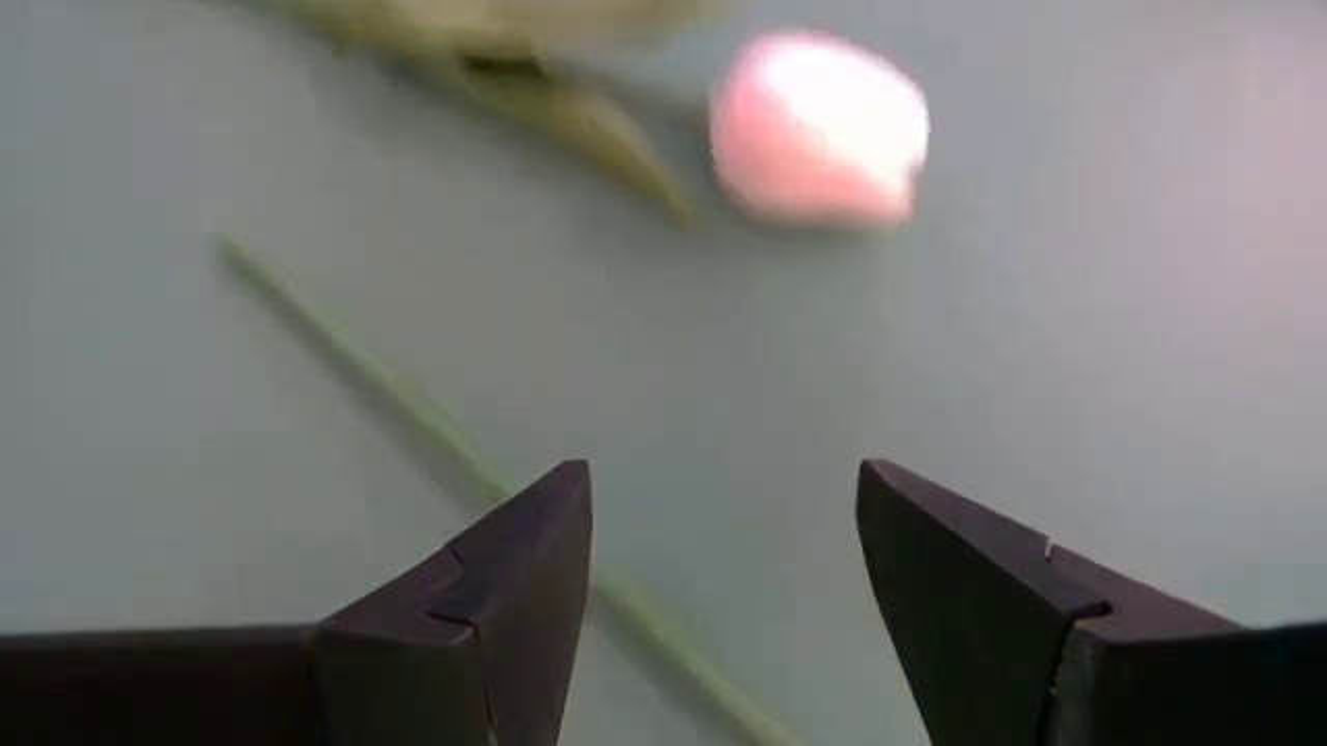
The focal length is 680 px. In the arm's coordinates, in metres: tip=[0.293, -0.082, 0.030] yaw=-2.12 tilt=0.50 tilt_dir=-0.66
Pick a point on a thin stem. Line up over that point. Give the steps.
Thin stem: at (417, 423)
Spot straight below the gripper: (715, 481)
Gap right in the image ~ -0.063 m
Gap up in the image ~ 0.012 m
Image right, in the arm's axes = (cos(yaw), sin(yaw)) = (cos(-2.12), sin(-2.12)) = (-0.522, -0.853)
Image up, in the arm's axes = (-sin(yaw), cos(yaw)) = (0.853, -0.522)
Move = gap right * image right + gap up * image up = -0.063 * (-0.522, -0.853) + 0.012 * (0.853, -0.522) = (0.043, 0.047) m
Goal = tip + move = (0.293, -0.082) + (0.043, 0.047) = (0.336, -0.035) m
Distance to move = sqrt(0.043**2 + 0.047**2) = 0.064 m
Lined up before the move (within 0.02 m)? 0.064 >= 0.02, so no
